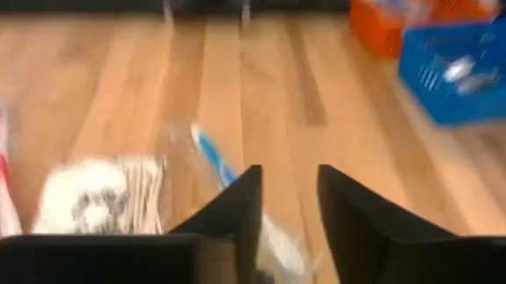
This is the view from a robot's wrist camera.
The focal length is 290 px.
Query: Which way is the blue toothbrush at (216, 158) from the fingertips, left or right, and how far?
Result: 5.7 cm to the left, approximately.
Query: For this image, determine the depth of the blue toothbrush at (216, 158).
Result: Depth: 25.3 cm.
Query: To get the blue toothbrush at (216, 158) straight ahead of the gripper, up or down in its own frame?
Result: Go down.
